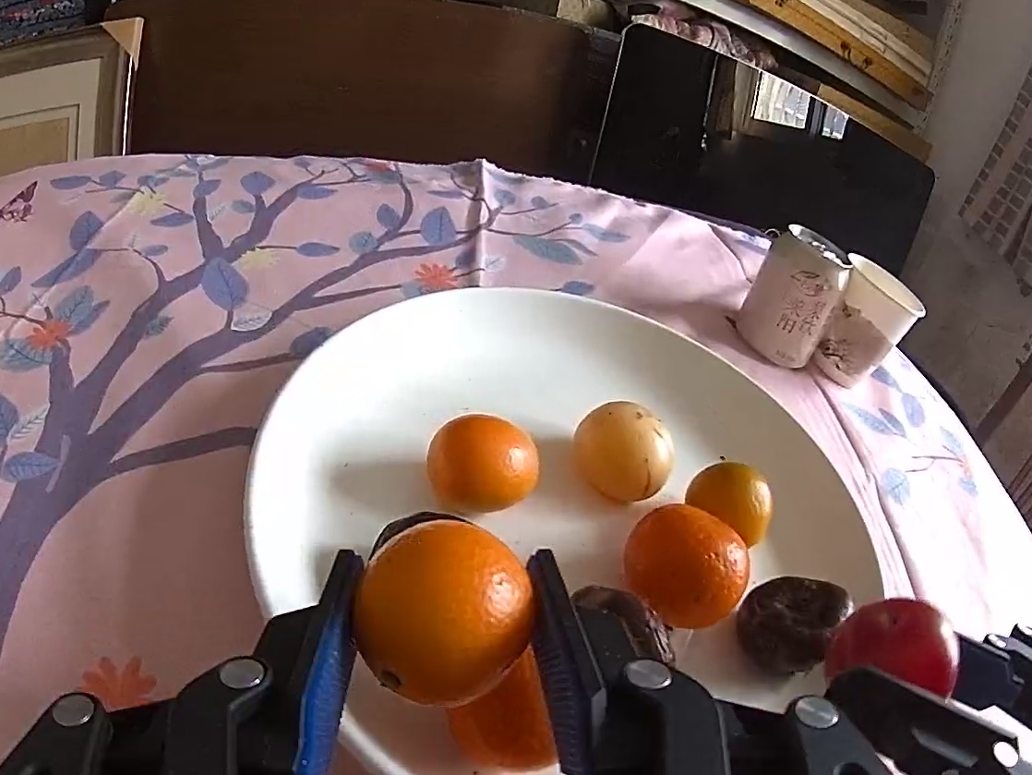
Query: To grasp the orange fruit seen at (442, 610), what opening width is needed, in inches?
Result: 1.3
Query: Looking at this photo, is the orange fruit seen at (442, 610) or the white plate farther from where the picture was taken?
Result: white plate
